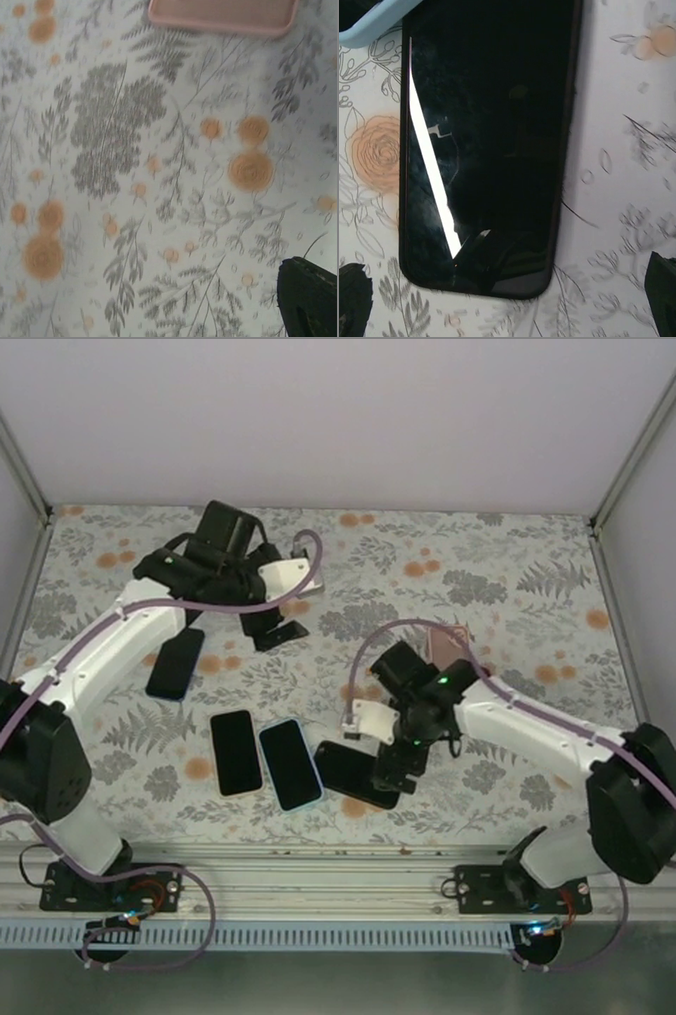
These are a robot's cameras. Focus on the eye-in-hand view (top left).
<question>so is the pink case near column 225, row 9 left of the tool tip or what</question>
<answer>No</answer>
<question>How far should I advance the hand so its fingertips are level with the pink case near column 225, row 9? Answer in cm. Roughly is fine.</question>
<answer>30 centimetres</answer>
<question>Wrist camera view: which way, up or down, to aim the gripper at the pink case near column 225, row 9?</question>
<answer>Up</answer>
